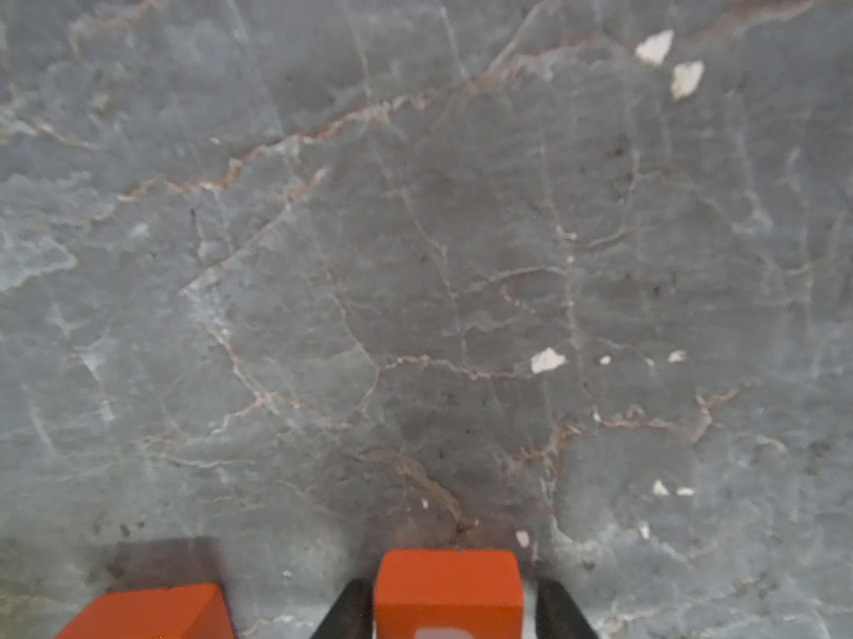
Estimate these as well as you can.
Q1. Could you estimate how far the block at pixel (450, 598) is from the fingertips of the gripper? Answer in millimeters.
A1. 18 millimeters

